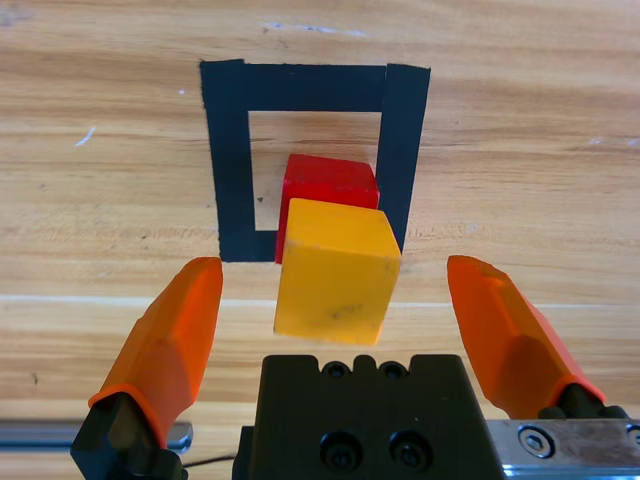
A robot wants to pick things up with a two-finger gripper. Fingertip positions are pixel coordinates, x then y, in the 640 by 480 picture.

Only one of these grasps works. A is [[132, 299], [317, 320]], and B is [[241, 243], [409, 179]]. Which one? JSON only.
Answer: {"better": "B", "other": "slips"}

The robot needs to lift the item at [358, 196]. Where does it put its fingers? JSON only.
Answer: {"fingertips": [[256, 238], [406, 257]]}

